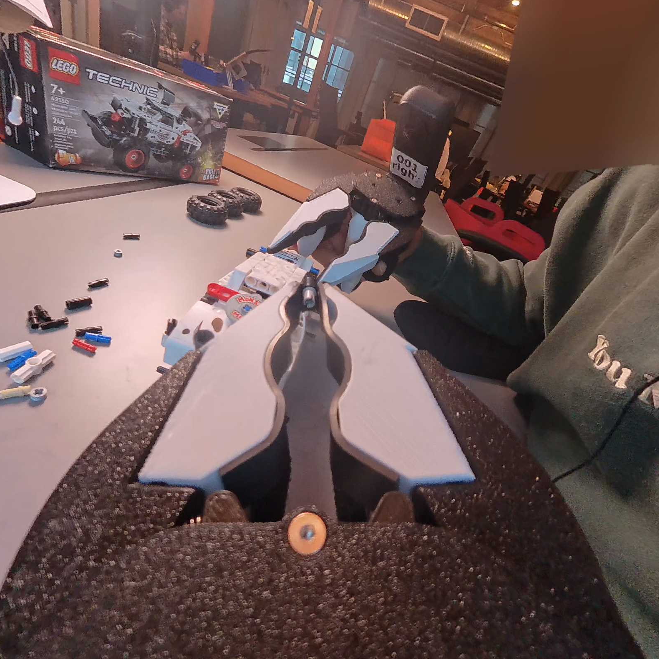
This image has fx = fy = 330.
point (258, 213) camera depth (inches):
23
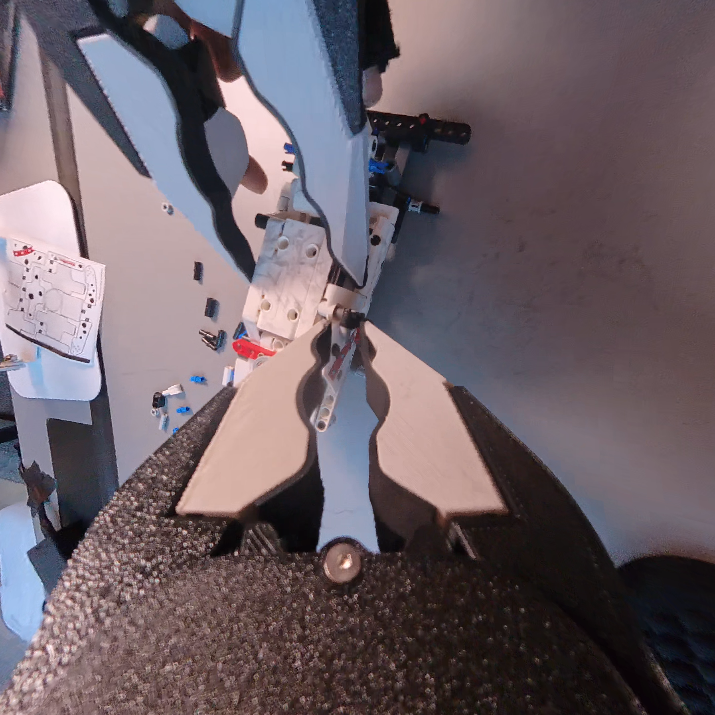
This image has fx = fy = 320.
point (251, 137) camera depth (inches):
10
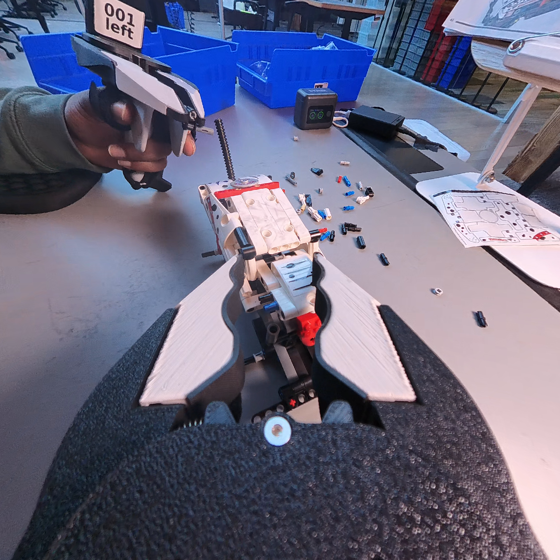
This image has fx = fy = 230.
point (559, 55) camera depth (inches):
9
